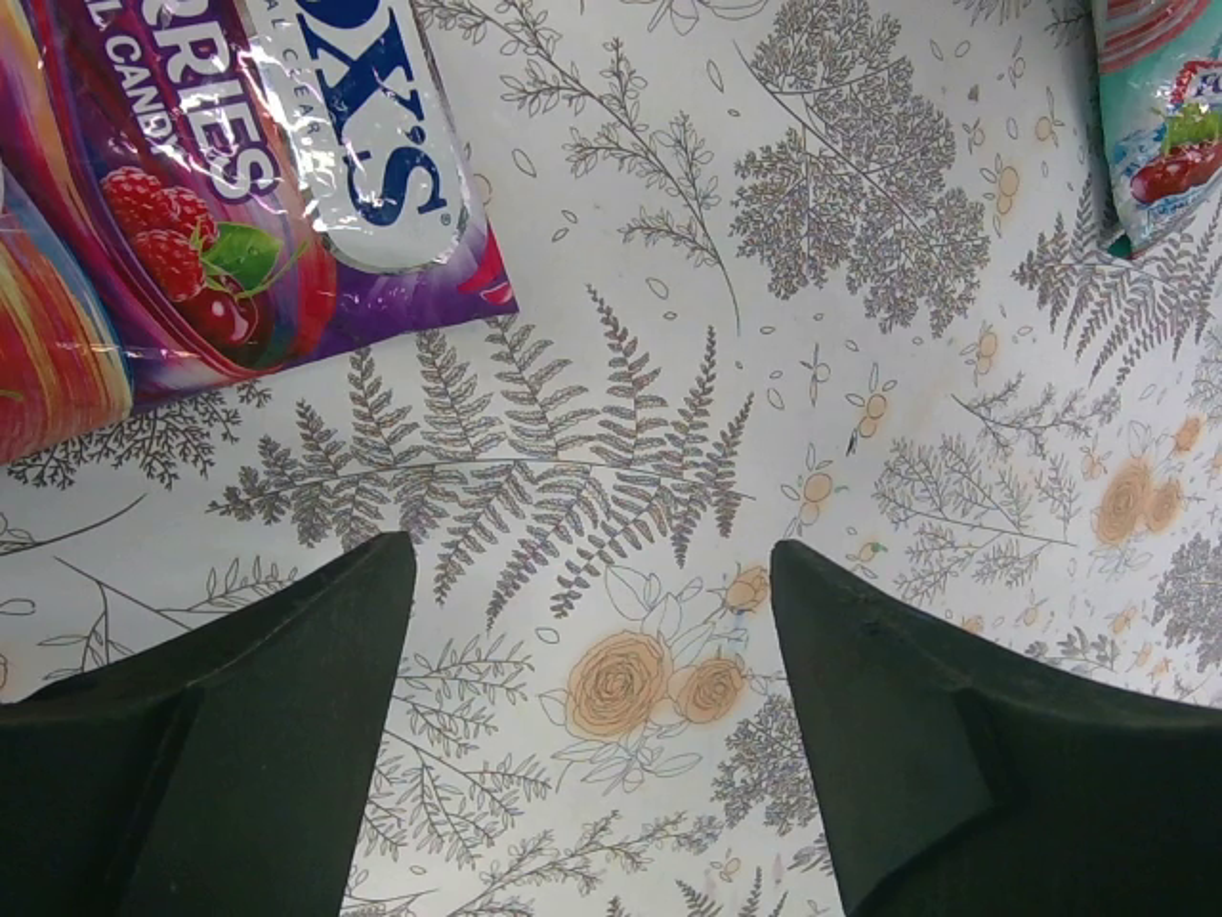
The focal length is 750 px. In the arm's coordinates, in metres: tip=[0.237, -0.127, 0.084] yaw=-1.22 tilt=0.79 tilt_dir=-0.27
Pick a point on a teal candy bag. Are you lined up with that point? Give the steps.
Teal candy bag: at (1159, 46)
Spot straight below the gripper: (471, 477)
Gap right in the image: about 0.234 m
Gap up in the image: about 0.128 m
Image right, in the arm's axes = (cos(yaw), sin(yaw)) = (cos(-1.22), sin(-1.22)) = (0.344, -0.939)
Image up, in the arm's axes = (-sin(yaw), cos(yaw)) = (0.939, 0.344)
Move = gap right * image right + gap up * image up = 0.234 * (0.344, -0.939) + 0.128 * (0.939, 0.344) = (0.201, -0.176) m
Goal = tip + move = (0.237, -0.127) + (0.201, -0.176) = (0.438, -0.303) m
Distance to move = sqrt(0.201^2 + (-0.176)^2) = 0.267 m
Lined up (within 0.02 m)? 0.267 >= 0.02, so no
